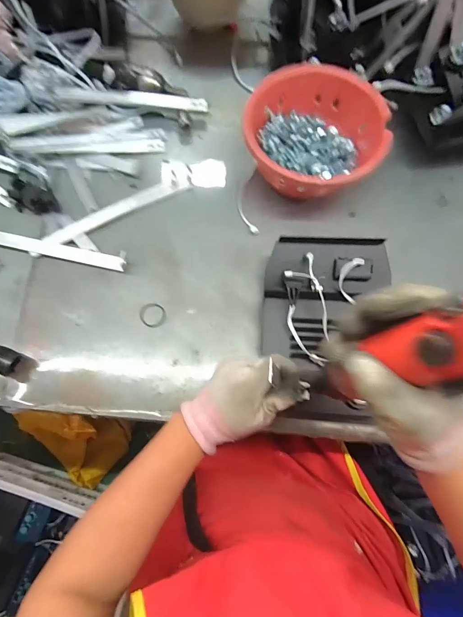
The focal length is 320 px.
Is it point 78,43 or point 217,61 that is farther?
point 217,61

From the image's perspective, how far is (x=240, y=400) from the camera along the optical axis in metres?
0.30

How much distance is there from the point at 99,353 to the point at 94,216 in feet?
0.64

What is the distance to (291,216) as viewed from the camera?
49.0cm

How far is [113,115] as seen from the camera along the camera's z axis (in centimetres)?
50.3

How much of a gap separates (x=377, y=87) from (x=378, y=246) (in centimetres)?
22.1

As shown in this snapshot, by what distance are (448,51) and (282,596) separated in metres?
0.68

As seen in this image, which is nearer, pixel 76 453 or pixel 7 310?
pixel 7 310

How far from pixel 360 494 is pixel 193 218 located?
43.3 cm

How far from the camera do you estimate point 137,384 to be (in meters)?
0.37

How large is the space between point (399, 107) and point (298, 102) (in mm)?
168

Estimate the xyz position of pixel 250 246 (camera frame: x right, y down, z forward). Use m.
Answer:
(0.022, -0.077, 0.445)

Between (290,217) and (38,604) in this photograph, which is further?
(290,217)

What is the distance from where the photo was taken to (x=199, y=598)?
0.754 ft

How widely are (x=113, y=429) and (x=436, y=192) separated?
985mm

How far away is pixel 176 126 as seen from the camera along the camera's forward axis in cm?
51.1

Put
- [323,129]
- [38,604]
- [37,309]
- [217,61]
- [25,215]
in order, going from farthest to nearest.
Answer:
1. [217,61]
2. [323,129]
3. [25,215]
4. [37,309]
5. [38,604]

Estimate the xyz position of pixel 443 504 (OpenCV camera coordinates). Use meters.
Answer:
(0.171, 0.163, 0.267)

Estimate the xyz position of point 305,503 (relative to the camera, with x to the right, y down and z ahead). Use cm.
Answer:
(9.3, 25.2, 40.0)

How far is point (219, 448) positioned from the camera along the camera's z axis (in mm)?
483

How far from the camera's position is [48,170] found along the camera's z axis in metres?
0.46

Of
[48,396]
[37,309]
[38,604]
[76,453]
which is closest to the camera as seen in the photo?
[38,604]

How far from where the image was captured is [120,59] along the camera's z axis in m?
0.48
